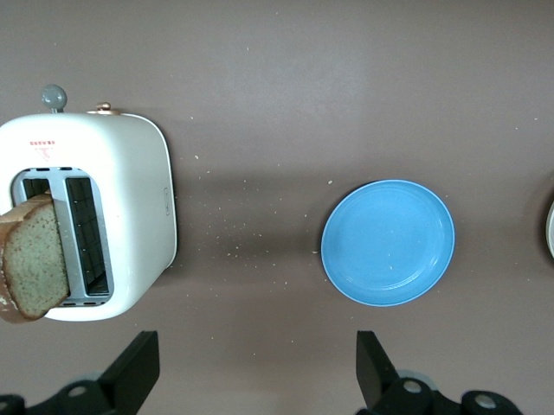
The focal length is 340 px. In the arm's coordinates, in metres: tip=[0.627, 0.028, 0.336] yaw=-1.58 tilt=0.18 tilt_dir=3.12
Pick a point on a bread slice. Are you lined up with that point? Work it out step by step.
Bread slice: at (33, 274)
Going straight down, the gripper lands at: (273, 191)
Gap right in the image ≈ -0.218 m
Gap up in the image ≈ -0.029 m
Image right, in the arm's axes = (cos(yaw), sin(yaw)) = (cos(-1.58), sin(-1.58)) = (-0.009, -1.000)
Image up, in the arm's axes = (-sin(yaw), cos(yaw)) = (1.000, -0.009)
Move = gap right * image right + gap up * image up = -0.218 * (-0.009, -1.000) + (-0.029) * (1.000, -0.009) = (-0.027, 0.218) m
Goal = tip + move = (0.627, 0.028) + (-0.027, 0.218) = (0.600, 0.246) m
Distance to move = sqrt((-0.027)^2 + 0.218^2) = 0.220 m
Lined up (within 0.02 m)? 0.220 >= 0.02, so no
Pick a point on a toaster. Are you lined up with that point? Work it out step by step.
Toaster: at (100, 160)
Going straight down, the gripper lands at: (273, 191)
Gap right in the image ≈ -0.162 m
Gap up in the image ≈ 0.069 m
Image right, in the arm's axes = (cos(yaw), sin(yaw)) = (cos(-1.58), sin(-1.58)) = (-0.009, -1.000)
Image up, in the arm's axes = (-sin(yaw), cos(yaw)) = (1.000, -0.009)
Move = gap right * image right + gap up * image up = -0.162 * (-0.009, -1.000) + 0.069 * (1.000, -0.009) = (0.070, 0.161) m
Goal = tip + move = (0.627, 0.028) + (0.070, 0.161) = (0.697, 0.189) m
Distance to move = sqrt(0.070^2 + 0.161^2) = 0.176 m
Lined up (within 0.02 m)? 0.176 >= 0.02, so no
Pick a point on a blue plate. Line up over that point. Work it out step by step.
Blue plate: at (387, 242)
Going straight down, the gripper lands at: (273, 191)
Gap right in the image ≈ 0.173 m
Gap up in the image ≈ -0.082 m
Image right, in the arm's axes = (cos(yaw), sin(yaw)) = (cos(-1.58), sin(-1.58)) = (-0.009, -1.000)
Image up, in the arm's axes = (-sin(yaw), cos(yaw)) = (1.000, -0.009)
Move = gap right * image right + gap up * image up = 0.173 * (-0.009, -1.000) + (-0.082) * (1.000, -0.009) = (-0.084, -0.172) m
Goal = tip + move = (0.627, 0.028) + (-0.084, -0.172) = (0.543, -0.144) m
Distance to move = sqrt((-0.084)^2 + (-0.172)^2) = 0.191 m
Lined up before moving (within 0.02 m)? 0.191 >= 0.02, so no
